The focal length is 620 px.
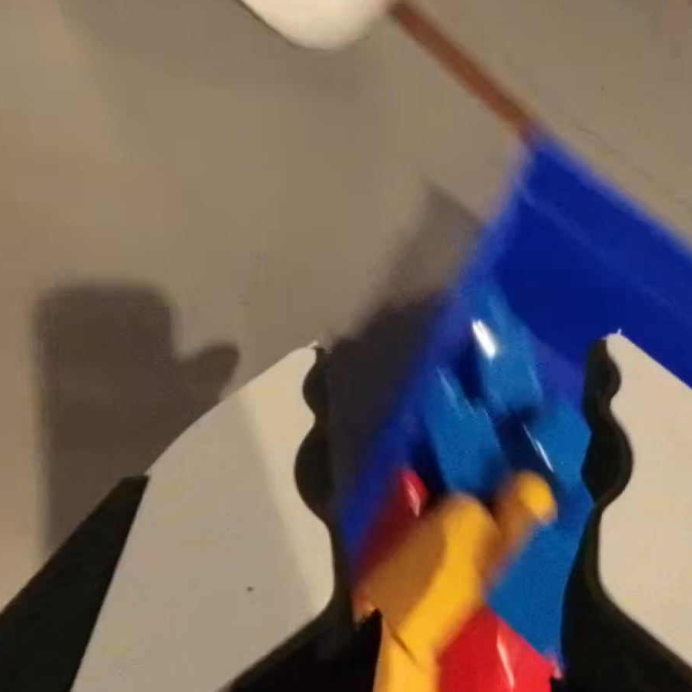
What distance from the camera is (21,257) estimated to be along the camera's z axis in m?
0.28

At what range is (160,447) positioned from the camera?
0.27 m

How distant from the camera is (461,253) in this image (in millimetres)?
340

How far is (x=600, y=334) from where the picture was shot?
29.9 centimetres

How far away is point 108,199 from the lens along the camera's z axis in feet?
0.98

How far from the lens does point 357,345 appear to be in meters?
0.31

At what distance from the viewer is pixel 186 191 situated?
12.19 inches

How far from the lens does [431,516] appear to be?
232 millimetres
